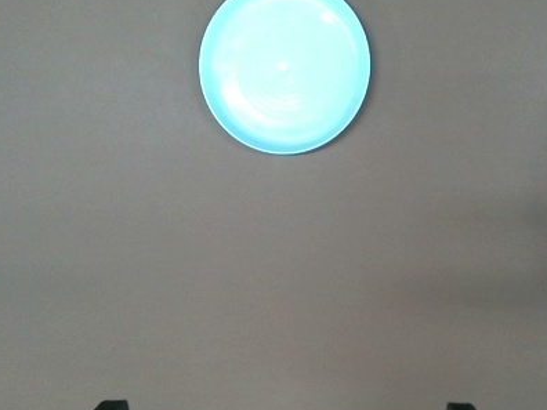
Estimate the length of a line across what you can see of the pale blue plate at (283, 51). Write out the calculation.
Actual span ≈ 18.4 cm
Opposite edges: (199, 65), (369, 65)
Span in the image = 369 − 199 = 170 px
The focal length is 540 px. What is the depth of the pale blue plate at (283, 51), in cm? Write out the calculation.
Distance = focal length × actual span / span in the image = 540 × 18.4 / 170 = 58.4 cm
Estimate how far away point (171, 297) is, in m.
0.643
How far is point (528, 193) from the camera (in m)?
0.591
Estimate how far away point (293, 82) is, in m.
0.585
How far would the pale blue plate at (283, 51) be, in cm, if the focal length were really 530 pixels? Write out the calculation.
Distance = focal length × actual span / span in the image = 530 × 18.4 / 170 = 57.4 cm
